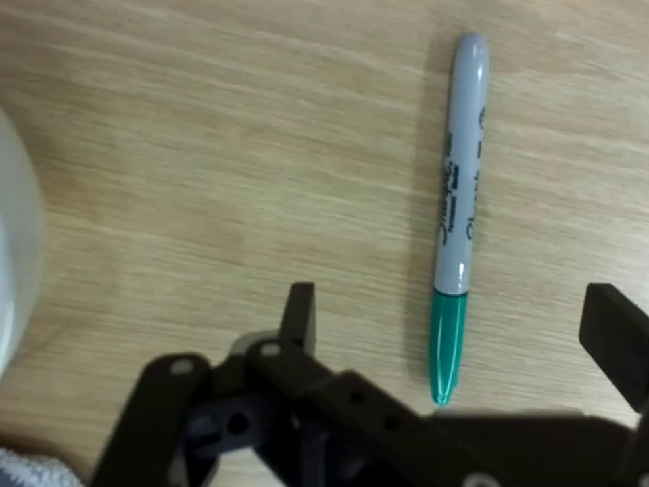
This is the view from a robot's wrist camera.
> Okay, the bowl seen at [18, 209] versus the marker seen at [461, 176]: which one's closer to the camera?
bowl
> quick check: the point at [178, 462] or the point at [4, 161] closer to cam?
point at [178, 462]
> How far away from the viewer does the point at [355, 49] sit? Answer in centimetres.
14.8
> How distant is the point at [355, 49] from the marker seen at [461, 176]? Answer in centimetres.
5.1
